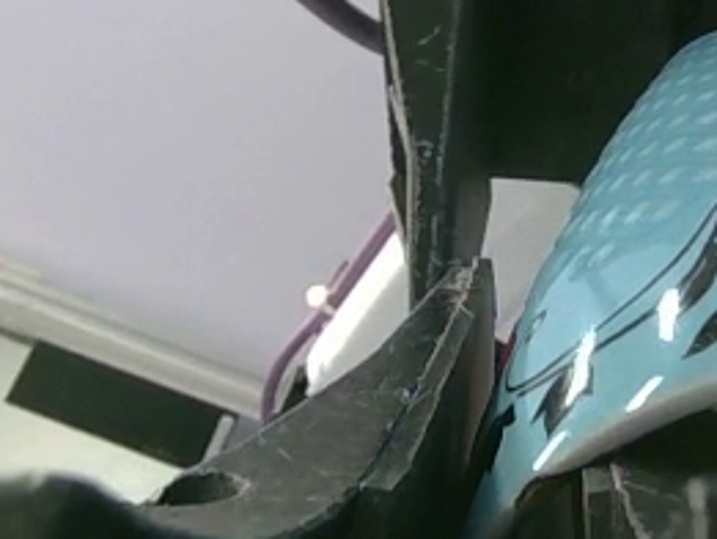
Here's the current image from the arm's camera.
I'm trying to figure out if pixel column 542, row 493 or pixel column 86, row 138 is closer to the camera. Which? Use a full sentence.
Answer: Of pixel column 542, row 493 and pixel column 86, row 138, the one in front from the camera's view is pixel column 542, row 493.
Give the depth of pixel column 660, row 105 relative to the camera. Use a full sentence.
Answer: The camera is separated from pixel column 660, row 105 by 13.9 centimetres.
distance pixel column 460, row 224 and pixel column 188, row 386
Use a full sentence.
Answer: The estimated distance from pixel column 188, row 386 to pixel column 460, row 224 is 74.3 centimetres.
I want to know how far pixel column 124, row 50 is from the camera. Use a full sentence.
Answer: Pixel column 124, row 50 has a depth from the camera of 79.0 centimetres.
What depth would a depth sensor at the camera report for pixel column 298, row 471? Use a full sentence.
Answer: Relative to the camera, pixel column 298, row 471 sits at a depth of 8.2 centimetres.
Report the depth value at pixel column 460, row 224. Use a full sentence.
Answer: Pixel column 460, row 224 lies at roughly 19.4 centimetres from the camera.
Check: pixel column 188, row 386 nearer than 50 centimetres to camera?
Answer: No
